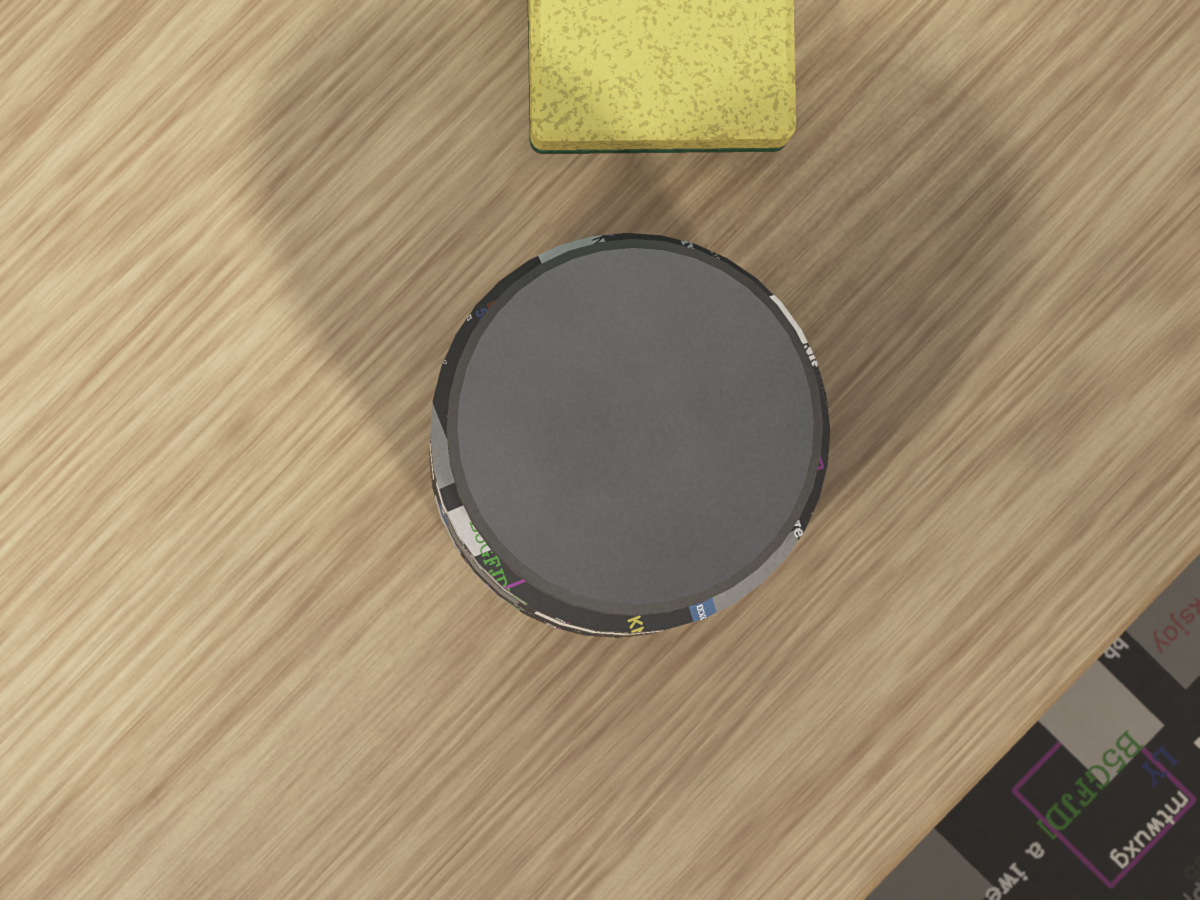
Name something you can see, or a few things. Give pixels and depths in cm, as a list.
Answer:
- jar [627,435]: 83.3 cm

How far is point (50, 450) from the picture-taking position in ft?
3.028

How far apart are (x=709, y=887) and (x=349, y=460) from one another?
12.1 centimetres

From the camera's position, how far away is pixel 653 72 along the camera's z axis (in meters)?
0.909

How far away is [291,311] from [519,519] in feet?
0.384

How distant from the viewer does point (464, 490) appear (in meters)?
0.832

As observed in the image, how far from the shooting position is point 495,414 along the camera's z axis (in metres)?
0.832

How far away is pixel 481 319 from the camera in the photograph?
2.740 ft

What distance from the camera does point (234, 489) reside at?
3.032 feet

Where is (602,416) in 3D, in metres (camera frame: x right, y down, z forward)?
(0.000, -0.007, 0.833)

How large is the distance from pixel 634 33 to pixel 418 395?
0.302 feet

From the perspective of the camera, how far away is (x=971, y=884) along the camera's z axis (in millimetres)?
1738

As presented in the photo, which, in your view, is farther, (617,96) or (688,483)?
(617,96)

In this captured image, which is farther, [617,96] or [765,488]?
[617,96]

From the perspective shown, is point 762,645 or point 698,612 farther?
point 762,645

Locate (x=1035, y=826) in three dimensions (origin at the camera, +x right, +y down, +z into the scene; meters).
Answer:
(0.178, 0.154, 1.740)

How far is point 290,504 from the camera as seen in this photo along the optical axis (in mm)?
925

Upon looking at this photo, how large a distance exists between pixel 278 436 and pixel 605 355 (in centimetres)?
11.7
